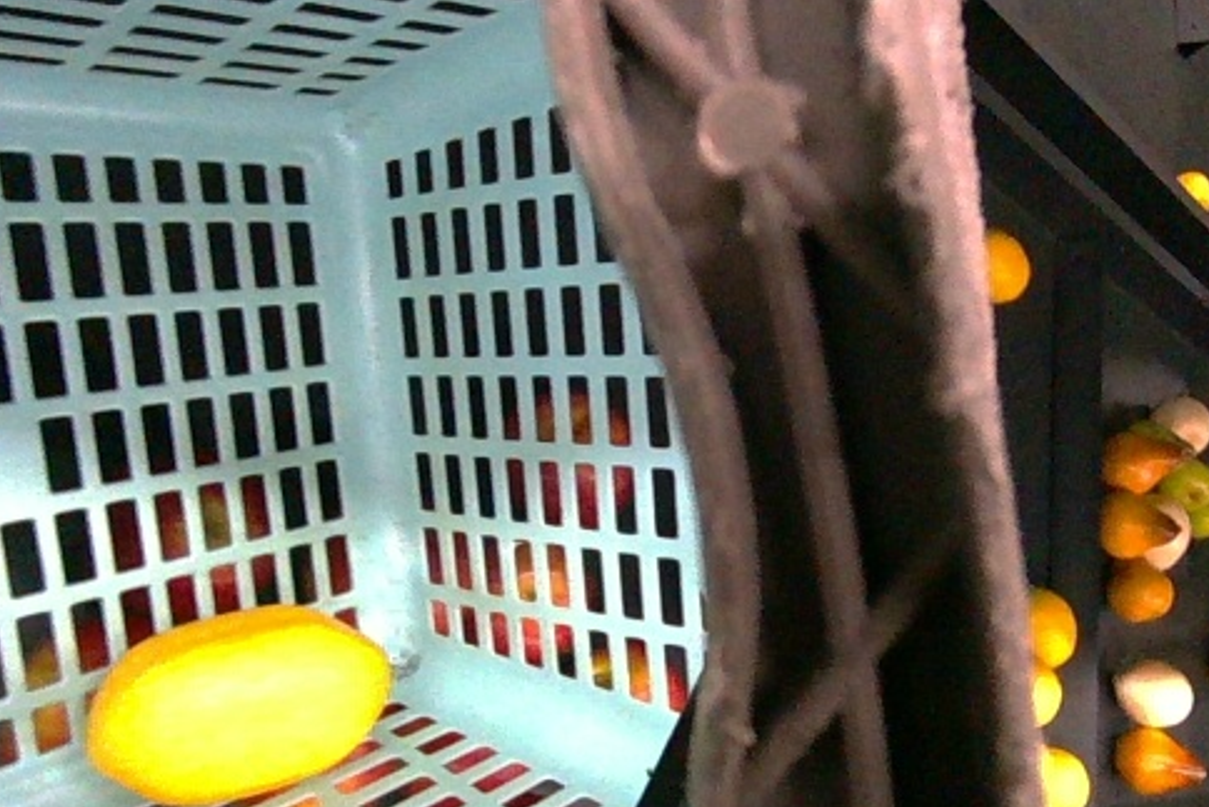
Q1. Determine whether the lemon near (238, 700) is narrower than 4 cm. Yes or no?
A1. no

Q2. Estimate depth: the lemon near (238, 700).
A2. 27.6 cm

